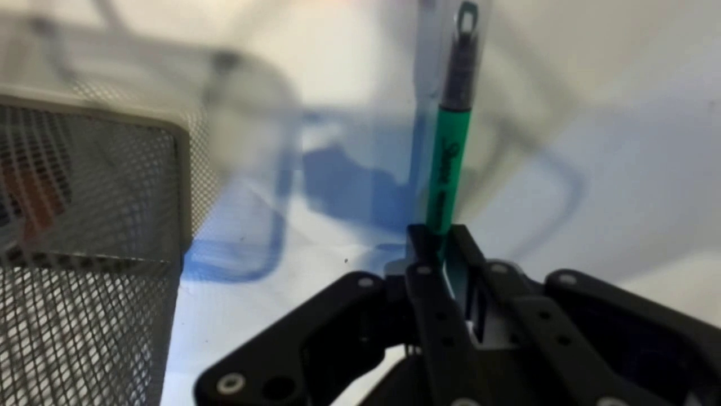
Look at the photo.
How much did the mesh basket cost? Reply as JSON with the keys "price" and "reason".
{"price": null, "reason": "The photo doesn't show what the basket cost."}

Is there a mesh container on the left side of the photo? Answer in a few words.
Yes, there is.

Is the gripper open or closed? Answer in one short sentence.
The gripper is closed on a marker.

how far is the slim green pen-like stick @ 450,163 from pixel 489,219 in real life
4.8 centimetres

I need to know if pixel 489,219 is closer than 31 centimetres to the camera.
Yes

